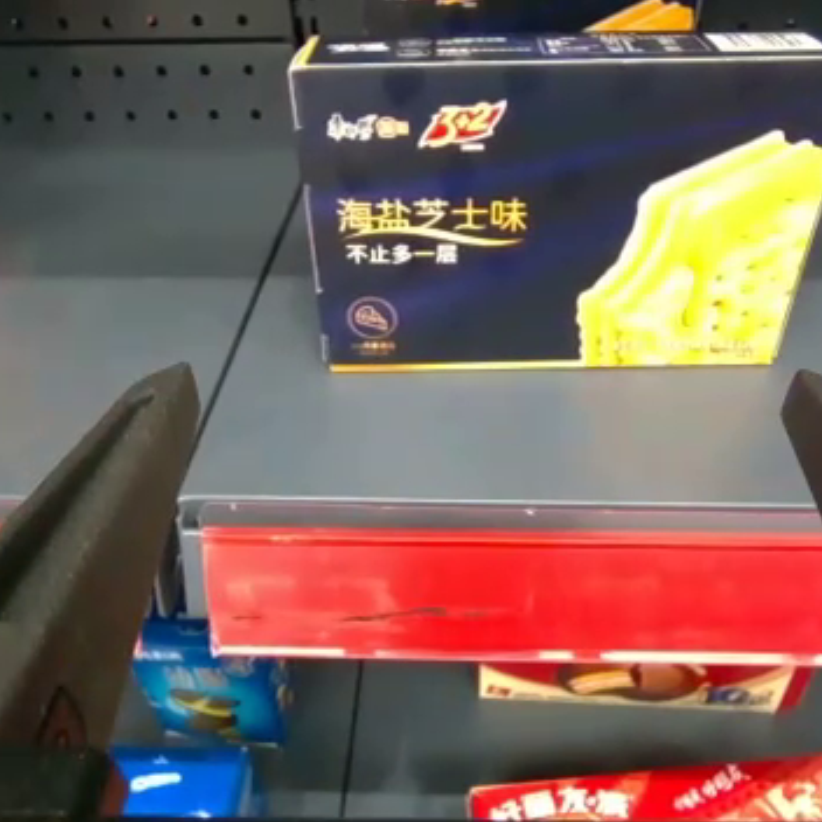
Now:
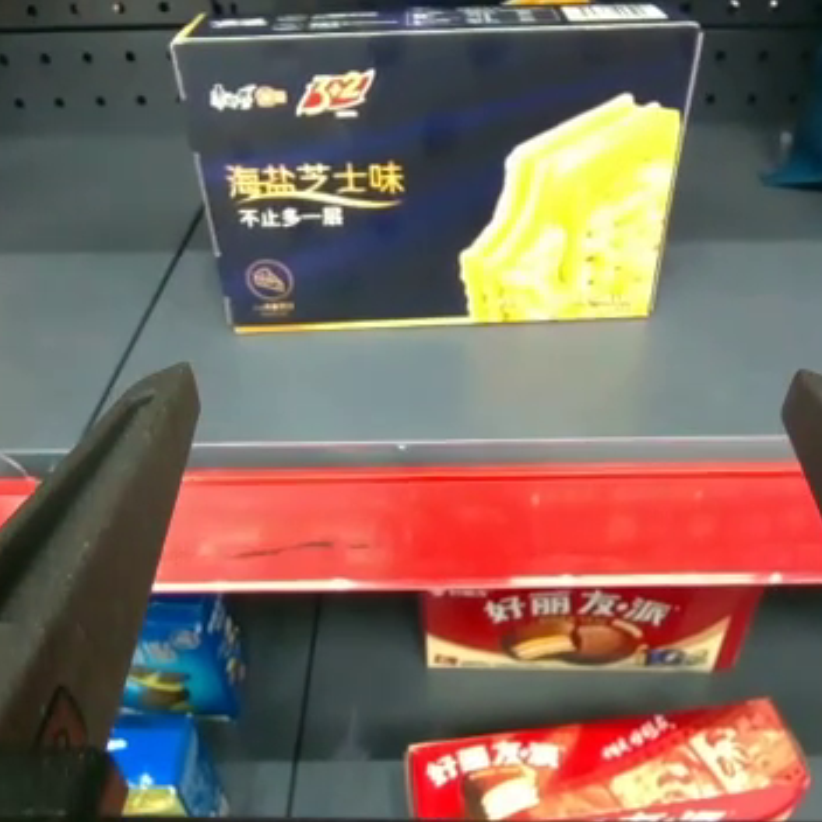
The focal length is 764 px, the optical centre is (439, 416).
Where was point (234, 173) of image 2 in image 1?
[346, 207]
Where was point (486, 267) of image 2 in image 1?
[605, 309]
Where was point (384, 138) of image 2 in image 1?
[510, 174]
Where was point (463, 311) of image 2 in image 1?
[575, 355]
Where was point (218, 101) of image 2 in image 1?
[335, 131]
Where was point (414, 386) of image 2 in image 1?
[531, 439]
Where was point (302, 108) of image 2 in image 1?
[425, 140]
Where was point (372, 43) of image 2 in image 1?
[508, 73]
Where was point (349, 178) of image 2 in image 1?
[468, 215]
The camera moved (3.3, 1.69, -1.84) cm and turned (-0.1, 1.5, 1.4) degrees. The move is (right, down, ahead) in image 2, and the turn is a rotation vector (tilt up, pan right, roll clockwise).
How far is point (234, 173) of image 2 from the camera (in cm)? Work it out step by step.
In image 1: (346, 207)
Lens distortion: small
With the camera's turn undone = (346, 207) rotated by (0.1, -1.5, -1.4) degrees = (320, 207)
Disparity in x = 320 - 234 = 86 px
Pixels from centre = 320 - 439 = -119 px
Depth = (focal length * move right - pixels from centre * move ahead) / disparity = (764 * 3.3 - (-119) * (-1.84)) / 86 = (2521.2 - 218.96) / 86 = 2302.24 / 86 = 26.8 cm
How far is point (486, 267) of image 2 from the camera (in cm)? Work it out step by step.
In image 1: (605, 309)
Lens distortion: small
With the camera's turn undone = (605, 309) rotated by (0.1, -1.5, -1.4) degrees = (582, 304)
Disparity in x = 582 - 486 = 96 px
Pixels from centre = 582 - 439 = 143 px
Depth = (focal length * move right - pixels from centre * move ahead) / disparity = (764 * 3.3 - 143 * (-1.84)) / 96 = (2521.2 - (-263.12)) / 96 = 2784.32 / 96 = 29.0 cm
